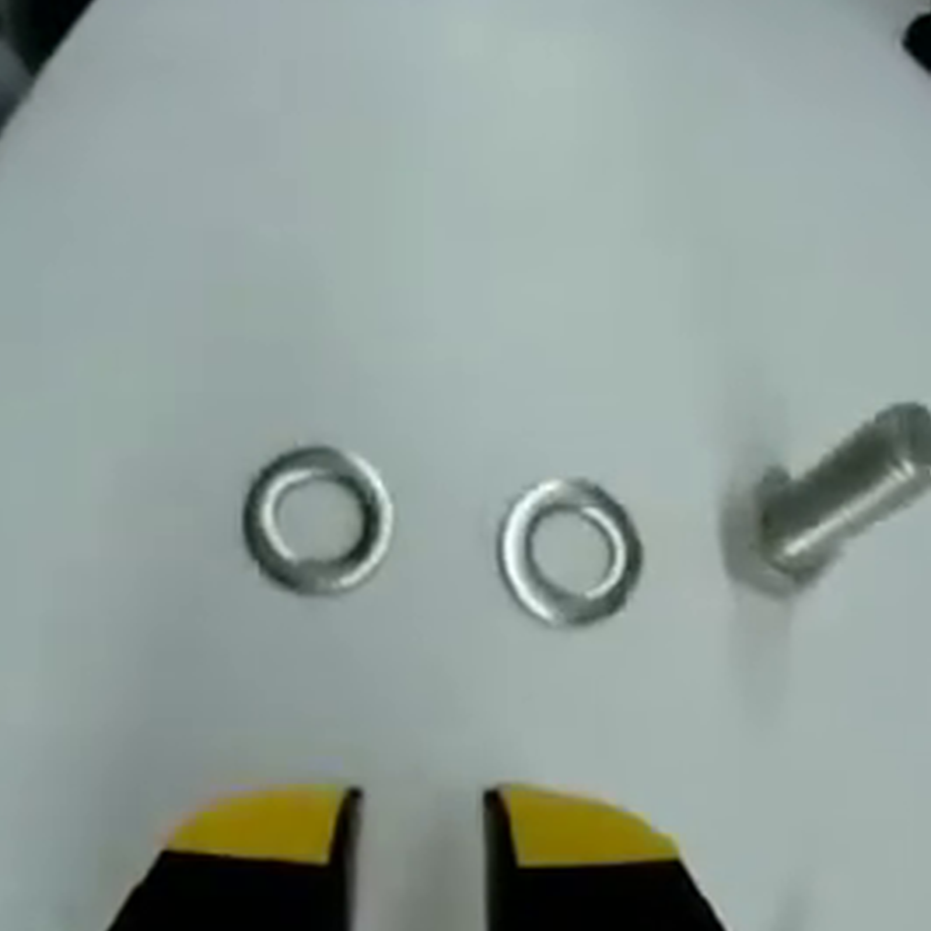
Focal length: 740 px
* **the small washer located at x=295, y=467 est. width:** 3 centimeters
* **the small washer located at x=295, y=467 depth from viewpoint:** 18 centimeters
